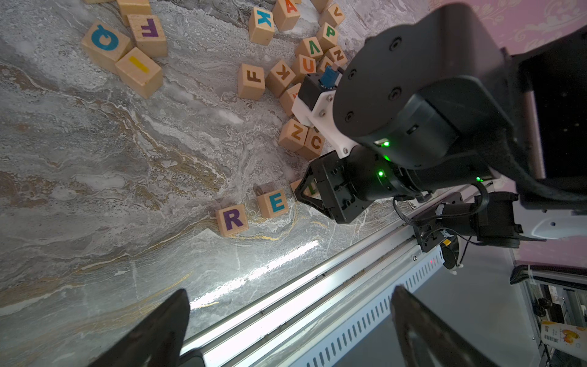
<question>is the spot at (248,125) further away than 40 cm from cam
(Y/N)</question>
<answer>N</answer>
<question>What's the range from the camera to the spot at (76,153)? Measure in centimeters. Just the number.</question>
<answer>20.4</answer>
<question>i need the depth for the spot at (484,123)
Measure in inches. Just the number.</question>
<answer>3.9</answer>
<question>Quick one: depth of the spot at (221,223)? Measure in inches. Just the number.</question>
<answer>9.0</answer>
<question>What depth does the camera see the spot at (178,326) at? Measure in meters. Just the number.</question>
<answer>0.085</answer>
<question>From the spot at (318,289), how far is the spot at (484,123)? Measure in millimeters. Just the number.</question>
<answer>279</answer>
